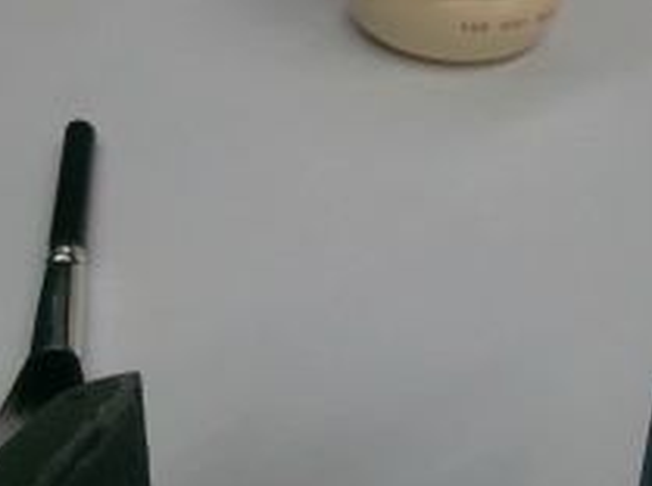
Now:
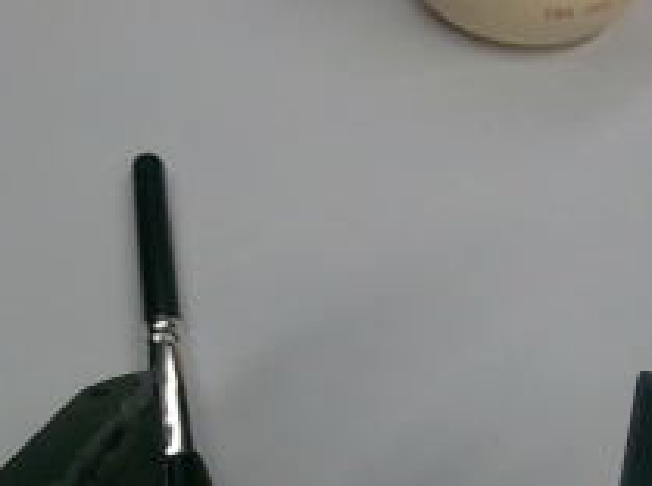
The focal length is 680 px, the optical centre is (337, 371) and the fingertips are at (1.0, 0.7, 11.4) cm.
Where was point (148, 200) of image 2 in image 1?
[72, 156]
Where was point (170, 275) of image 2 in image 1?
[80, 214]
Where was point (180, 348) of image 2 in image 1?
[79, 272]
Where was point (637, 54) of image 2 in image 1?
[556, 73]
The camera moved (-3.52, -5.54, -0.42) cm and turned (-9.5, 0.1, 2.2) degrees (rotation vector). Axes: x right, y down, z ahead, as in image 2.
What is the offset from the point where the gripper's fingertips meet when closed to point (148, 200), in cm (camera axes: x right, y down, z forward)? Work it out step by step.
In image 1: (72, 156)
Lens distortion: small
With the camera's turn undone = (72, 156) rotated by (9.5, -0.1, -2.2) degrees = (41, 35)
Disparity in y = 35 - 200 = -165 px
Pixels from centre = 35 - 371 = -336 px
Depth = (focal length × move down - pixels from centre × move ahead) / disparity = (680 × (-5.54) - (-336) × (-0.42)) / (-165) = (-3767.2 - 141.12) / (-165) = -3908.32 / (-165) = 23.7 cm
Right of the camera = (x - centre x) × depth / focal length = (148 - 337) × 23.7 / 680 = -6.6 cm
Down from the camera = (y - centre y) × depth / focal length = (200 - 371) × 23.7 / 680 = -6.0 cm
Offset = (right, down, depth) - fingertips = (-6.6, -6.0, 23.7) - (1.0, 0.7, 11.4) = (-7.6, -6.7, 12.3) cm
Between the fingers? no
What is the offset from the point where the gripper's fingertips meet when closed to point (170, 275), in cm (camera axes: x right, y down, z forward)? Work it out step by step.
In image 1: (80, 214)
Lens distortion: small
With the camera's turn undone = (80, 214) rotated by (9.5, -0.1, -2.2) degrees = (56, 100)
Disparity in y = 100 - 275 = -175 px
Pixels from centre = 100 - 371 = -271 px
Depth = (focal length × move down - pixels from centre × move ahead) / disparity = (680 × (-5.54) - (-271) × (-0.42)) / (-175) = (-3767.2 - 113.82) / (-175) = -3881.02 / (-175) = 22.2 cm
Right of the camera = (x - centre x) × depth / focal length = (170 - 337) × 22.2 / 680 = -5.5 cm
Down from the camera = (y - centre y) × depth / focal length = (275 - 371) × 22.2 / 680 = -3.1 cm
Offset = (right, down, depth) - fingertips = (-5.5, -3.1, 22.2) - (1.0, 0.7, 11.4) = (-6.5, -3.8, 10.8) cm
Between the fingers? no
